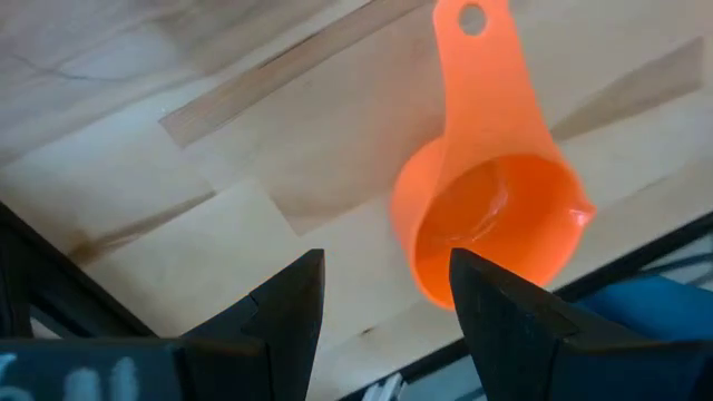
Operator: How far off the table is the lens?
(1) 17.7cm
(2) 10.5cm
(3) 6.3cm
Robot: 1
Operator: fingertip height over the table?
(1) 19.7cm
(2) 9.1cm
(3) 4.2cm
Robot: 2
